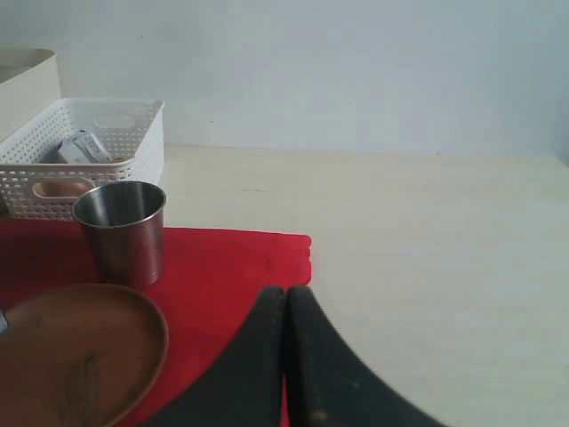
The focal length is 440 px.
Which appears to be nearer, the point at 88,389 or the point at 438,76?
the point at 88,389

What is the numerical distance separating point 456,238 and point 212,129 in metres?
0.392

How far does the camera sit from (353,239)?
0.490m

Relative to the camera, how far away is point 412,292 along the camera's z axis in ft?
1.375

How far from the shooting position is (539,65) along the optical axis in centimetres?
60.7

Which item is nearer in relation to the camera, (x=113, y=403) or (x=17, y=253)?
(x=113, y=403)

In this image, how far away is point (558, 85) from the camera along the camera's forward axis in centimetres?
62.1

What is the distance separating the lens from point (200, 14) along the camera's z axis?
59.6 cm

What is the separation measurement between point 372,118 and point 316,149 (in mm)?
97

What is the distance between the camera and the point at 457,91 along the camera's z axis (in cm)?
63.2

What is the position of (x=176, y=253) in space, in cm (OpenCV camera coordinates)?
(-10.5, 5.6, 43.3)

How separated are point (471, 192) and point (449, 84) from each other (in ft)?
0.524

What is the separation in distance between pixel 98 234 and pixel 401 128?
0.474m

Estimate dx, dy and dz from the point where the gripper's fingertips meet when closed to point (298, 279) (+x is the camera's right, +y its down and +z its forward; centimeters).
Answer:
(1.3, 4.6, 29.7)

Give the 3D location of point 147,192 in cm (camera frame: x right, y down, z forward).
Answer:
(-12.6, -0.3, 40.7)

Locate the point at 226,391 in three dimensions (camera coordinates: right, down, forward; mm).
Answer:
(-9, 31, 70)

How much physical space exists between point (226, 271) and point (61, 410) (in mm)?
170

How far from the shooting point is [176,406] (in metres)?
0.065

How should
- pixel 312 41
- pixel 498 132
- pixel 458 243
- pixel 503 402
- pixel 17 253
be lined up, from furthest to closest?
pixel 498 132
pixel 312 41
pixel 458 243
pixel 17 253
pixel 503 402

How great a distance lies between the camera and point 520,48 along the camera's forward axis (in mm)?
596

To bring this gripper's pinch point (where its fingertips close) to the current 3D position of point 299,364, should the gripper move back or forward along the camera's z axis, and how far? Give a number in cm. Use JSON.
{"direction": "back", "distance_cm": 3.9}

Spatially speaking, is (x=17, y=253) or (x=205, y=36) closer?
(x=17, y=253)

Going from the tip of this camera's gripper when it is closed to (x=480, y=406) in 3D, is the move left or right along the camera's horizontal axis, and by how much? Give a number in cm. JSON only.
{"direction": "right", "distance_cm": 14.0}

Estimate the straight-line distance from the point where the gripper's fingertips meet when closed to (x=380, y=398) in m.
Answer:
0.054

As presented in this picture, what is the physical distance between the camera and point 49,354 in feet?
1.073

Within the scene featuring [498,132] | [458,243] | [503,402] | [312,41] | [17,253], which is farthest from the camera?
[498,132]

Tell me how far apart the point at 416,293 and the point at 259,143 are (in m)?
0.367
